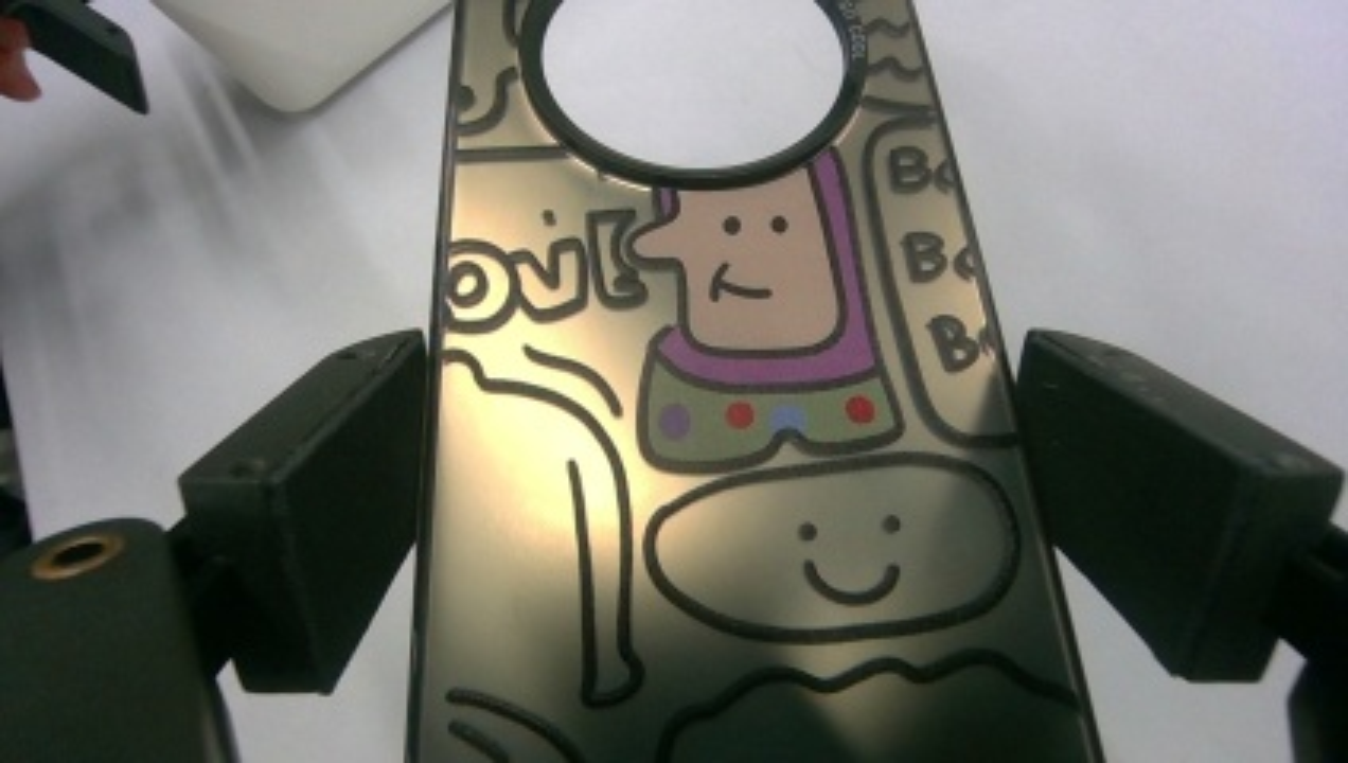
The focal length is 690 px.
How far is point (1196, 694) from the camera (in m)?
0.134
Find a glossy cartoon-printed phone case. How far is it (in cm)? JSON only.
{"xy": [742, 580], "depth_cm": 8.1}
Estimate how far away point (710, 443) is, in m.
0.086
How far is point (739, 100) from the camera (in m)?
0.232
